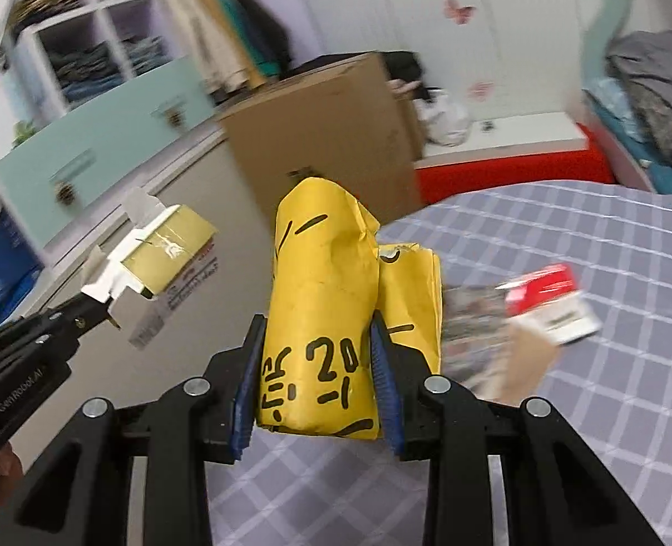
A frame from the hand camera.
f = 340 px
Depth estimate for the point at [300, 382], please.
3.5 in

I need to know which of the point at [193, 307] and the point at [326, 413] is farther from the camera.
the point at [193, 307]

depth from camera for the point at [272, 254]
47.2 in

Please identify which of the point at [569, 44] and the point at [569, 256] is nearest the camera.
the point at [569, 256]

